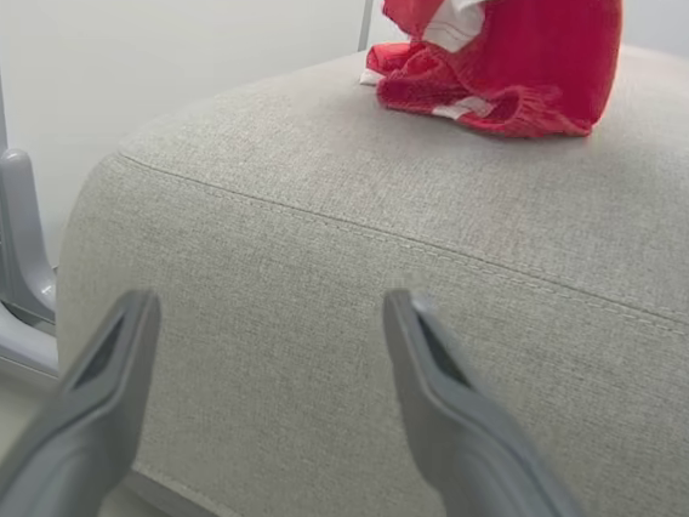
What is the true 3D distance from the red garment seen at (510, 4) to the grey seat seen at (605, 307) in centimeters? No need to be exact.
Approximately 20 centimeters.
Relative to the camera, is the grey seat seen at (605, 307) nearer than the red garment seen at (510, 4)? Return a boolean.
true
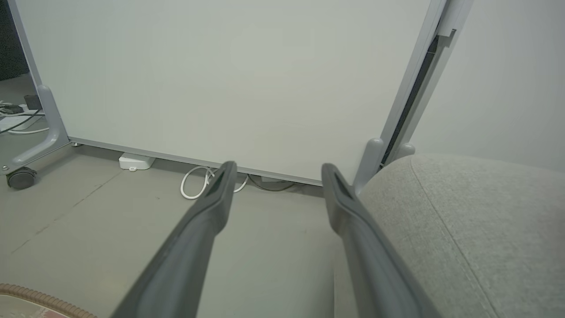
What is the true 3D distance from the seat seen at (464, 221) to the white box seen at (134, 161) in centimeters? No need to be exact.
Approximately 82 centimeters.
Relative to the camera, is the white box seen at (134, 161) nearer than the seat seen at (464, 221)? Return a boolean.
false
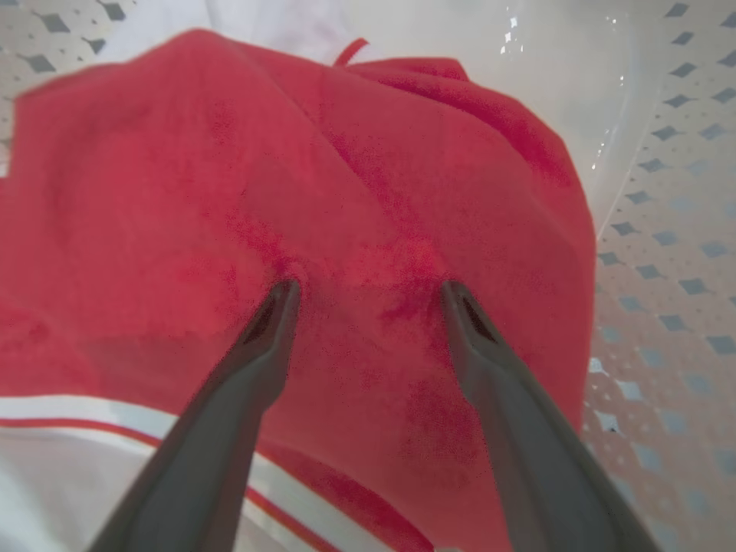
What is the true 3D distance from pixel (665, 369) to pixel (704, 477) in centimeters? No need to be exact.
Approximately 3 centimeters.
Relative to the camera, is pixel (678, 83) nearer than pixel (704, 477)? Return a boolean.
false
